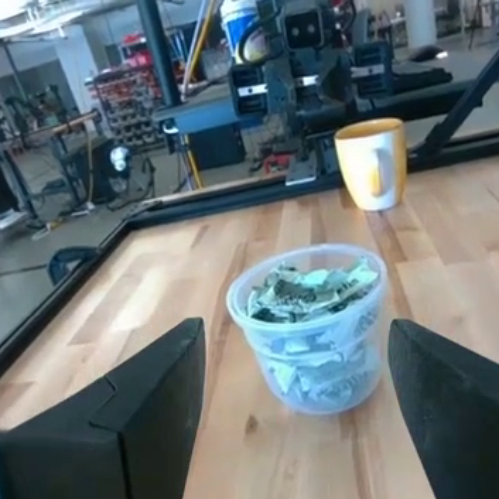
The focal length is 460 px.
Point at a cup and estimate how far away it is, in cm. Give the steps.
Location: (371, 142)
Opposite edges: (341, 170), (406, 160)
Size in pixels = √((406 - 341)² + (170 - 160)²) = 66 px
Real size ≈ 6.6 cm
Depth = focal length × real size / size in pixels = 460 × 6.6 / 66 = 46.0 cm
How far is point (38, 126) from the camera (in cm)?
357.6
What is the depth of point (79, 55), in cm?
340.5
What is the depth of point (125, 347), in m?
0.373
